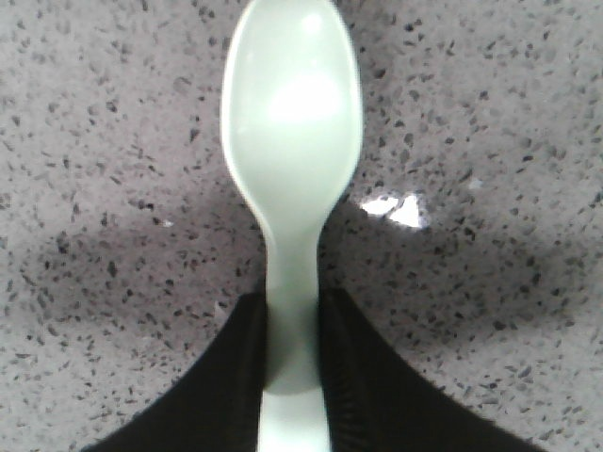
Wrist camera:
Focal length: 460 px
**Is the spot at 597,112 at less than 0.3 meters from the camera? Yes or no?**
Yes

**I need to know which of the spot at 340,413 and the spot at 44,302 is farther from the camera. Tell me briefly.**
Probably the spot at 44,302.

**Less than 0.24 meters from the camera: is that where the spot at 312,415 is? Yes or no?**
Yes

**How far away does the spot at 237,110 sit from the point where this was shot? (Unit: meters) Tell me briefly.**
0.116 meters.

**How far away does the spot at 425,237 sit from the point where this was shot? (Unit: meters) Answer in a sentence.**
The camera is 0.129 meters from the spot at 425,237.

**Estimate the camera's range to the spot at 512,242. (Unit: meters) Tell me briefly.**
0.129 meters or so.

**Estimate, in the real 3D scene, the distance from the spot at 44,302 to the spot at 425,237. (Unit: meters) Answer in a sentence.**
It comes to 0.108 meters.

